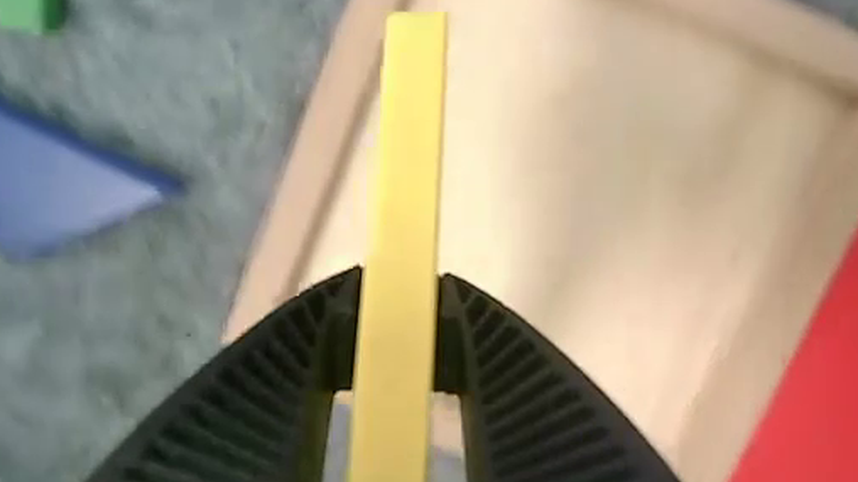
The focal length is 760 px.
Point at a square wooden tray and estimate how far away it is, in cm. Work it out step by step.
Location: (673, 139)
Endpoints: (316, 87), (825, 284)
Size in pixels = √((825 − 316)² + (284 − 87)²) = 546 px
Physical size ≈ 12.7 cm
Distance = focal length × physical size ÷ size in pixels = 760 × 12.7 ÷ 546 = 17.7 cm
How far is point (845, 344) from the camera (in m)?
0.179
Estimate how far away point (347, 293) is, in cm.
11.7
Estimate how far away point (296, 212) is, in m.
0.185
